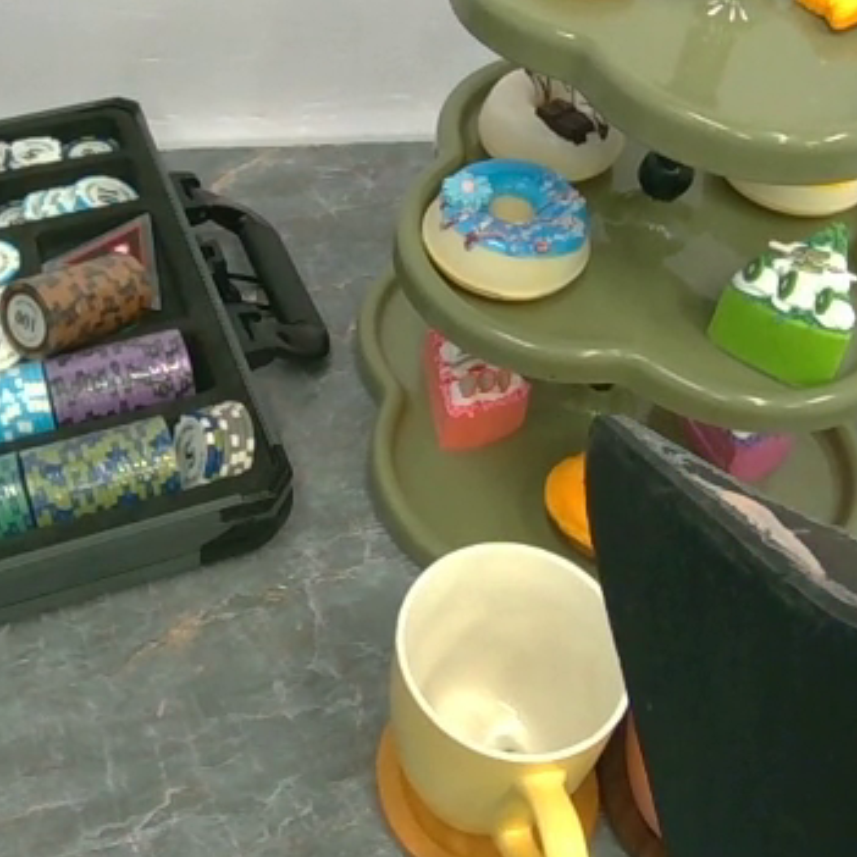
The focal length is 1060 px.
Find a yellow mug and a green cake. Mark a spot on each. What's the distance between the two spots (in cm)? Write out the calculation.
Yellow mug: pixel (506, 687), depth ≈ 41.9 cm
Green cake: pixel (787, 311), depth ≈ 39.6 cm
Offset in the image plane ≈ 18.0 cm
Depth offset = 41.9 − 39.6 = 2.3 cm
Total distance = √(offset in the image plane² + depth offset²) = √(18.0² + 2.3²) = 18.1 cm
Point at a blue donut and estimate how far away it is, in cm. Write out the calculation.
Pixel: (550, 235)
Opposite edges: (443, 207), (584, 207)
Apparent size = 584 − 443 = 141 px
Real size ≈ 6.0 cm
Depth = focal length × real size / apparent size = 1060 × 6.0 / 141 = 45.1 cm
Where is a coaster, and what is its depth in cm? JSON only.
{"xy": [621, 804], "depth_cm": 41.2}
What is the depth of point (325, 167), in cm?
72.4
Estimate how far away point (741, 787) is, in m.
0.099
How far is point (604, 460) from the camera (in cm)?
14.0
